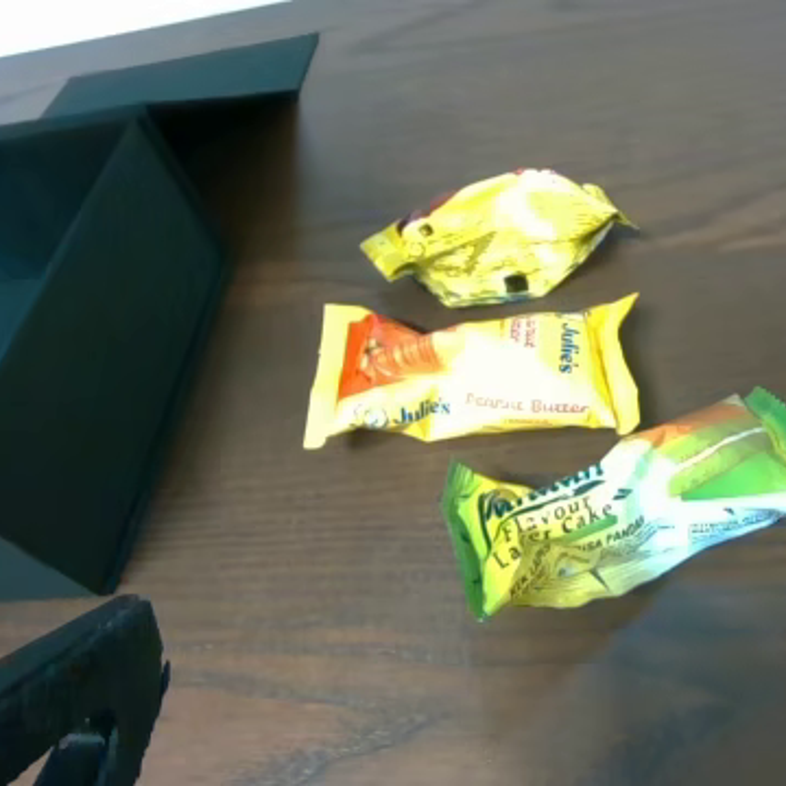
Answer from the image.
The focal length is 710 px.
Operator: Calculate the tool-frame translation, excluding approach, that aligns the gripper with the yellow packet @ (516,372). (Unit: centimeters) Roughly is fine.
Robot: 1 centimeter right / 3 centimeters down
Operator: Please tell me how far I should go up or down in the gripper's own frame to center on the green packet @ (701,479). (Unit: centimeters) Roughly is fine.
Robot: 4 centimeters down
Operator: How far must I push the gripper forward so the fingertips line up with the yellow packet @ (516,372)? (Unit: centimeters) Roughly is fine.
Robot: 16 centimeters
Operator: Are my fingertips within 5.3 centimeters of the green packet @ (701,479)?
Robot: no
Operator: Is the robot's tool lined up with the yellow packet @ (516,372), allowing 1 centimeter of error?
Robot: no
